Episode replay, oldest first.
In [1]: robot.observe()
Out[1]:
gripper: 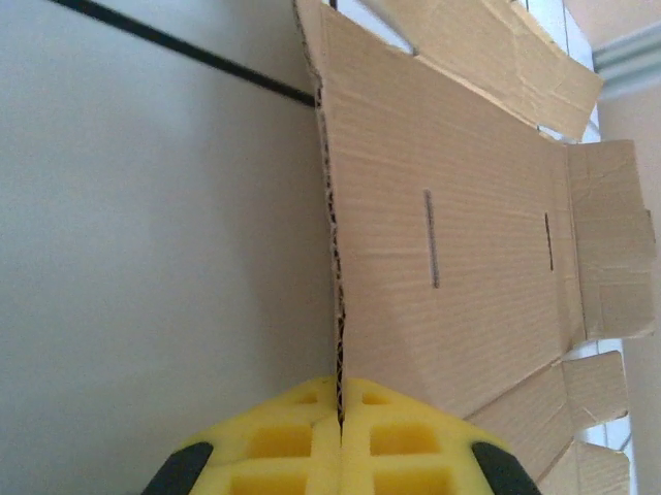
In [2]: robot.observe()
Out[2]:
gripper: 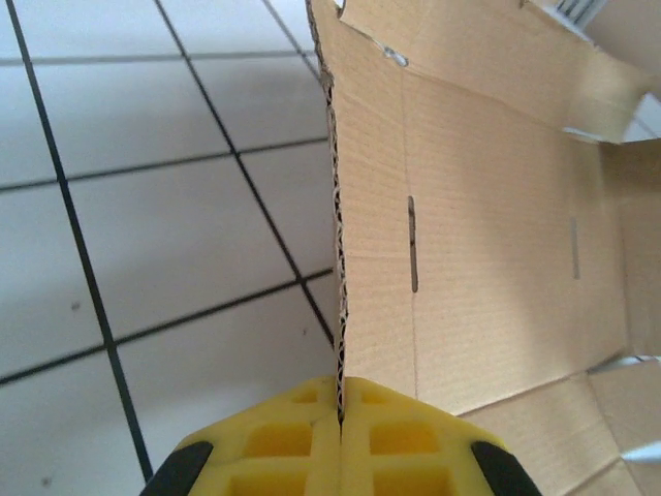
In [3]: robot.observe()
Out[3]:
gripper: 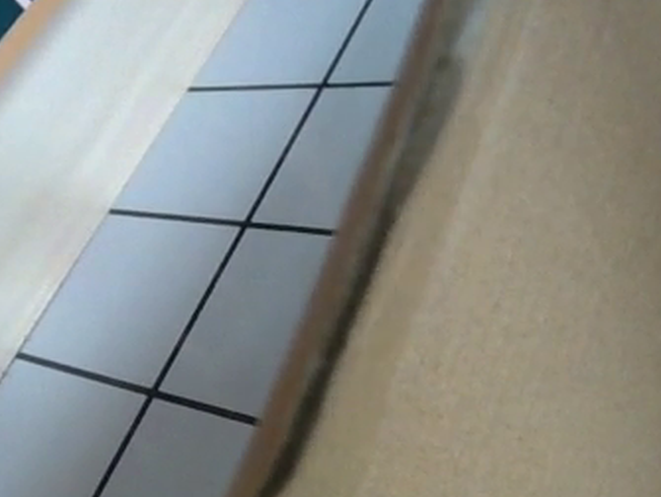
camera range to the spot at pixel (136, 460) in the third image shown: 0.32 meters
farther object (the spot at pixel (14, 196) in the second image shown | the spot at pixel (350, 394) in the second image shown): the spot at pixel (14, 196) in the second image shown
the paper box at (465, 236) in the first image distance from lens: 0.18 meters
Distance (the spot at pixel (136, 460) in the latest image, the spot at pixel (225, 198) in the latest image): 0.15 meters
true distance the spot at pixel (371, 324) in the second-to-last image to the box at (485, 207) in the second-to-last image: 0.10 meters
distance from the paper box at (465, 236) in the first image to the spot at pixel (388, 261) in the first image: 0.06 meters
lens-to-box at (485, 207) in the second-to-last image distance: 0.20 meters
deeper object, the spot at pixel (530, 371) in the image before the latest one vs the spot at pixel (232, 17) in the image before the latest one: the spot at pixel (232, 17) in the image before the latest one
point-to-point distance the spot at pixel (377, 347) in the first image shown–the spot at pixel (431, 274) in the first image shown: 0.04 meters
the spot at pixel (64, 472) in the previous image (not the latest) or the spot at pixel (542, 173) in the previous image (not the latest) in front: the spot at pixel (64, 472) in the previous image (not the latest)
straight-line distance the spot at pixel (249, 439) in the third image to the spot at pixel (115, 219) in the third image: 0.18 meters
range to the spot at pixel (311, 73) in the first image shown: 0.12 meters
